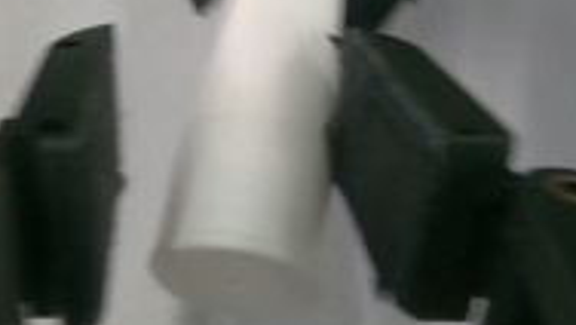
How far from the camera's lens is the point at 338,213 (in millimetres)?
150

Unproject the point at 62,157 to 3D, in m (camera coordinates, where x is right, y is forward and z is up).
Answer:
(-0.026, 0.073, 0.001)

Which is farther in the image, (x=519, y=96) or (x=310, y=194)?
(x=519, y=96)

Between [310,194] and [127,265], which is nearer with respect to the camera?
[310,194]

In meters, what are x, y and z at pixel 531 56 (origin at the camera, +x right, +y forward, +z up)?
(0.055, 0.163, 0.025)

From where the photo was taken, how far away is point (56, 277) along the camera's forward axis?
7.7 cm

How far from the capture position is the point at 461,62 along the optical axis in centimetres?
16.2

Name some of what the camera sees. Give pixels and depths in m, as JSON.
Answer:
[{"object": "white tube", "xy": [255, 133], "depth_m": 0.086}]

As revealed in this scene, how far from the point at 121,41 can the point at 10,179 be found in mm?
90

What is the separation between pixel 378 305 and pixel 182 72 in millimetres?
69

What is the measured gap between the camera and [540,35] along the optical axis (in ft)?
0.541

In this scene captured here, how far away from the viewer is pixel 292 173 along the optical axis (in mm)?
86

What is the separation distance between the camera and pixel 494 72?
0.162m

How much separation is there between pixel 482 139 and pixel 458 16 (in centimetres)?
9.7

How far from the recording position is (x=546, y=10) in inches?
6.55

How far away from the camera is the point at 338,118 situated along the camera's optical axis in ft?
0.318

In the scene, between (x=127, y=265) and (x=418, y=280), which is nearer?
(x=418, y=280)

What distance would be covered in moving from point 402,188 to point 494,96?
88mm
